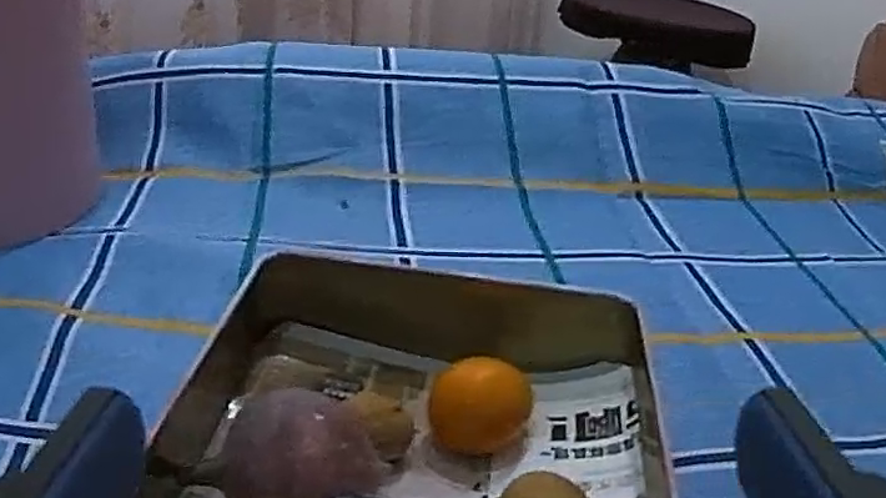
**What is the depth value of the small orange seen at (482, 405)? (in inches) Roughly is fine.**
10in.

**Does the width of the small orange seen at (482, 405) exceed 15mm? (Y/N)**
Y.

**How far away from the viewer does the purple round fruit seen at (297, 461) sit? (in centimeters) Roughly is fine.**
20cm.

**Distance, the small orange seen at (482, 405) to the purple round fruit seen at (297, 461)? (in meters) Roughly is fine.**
0.08m.

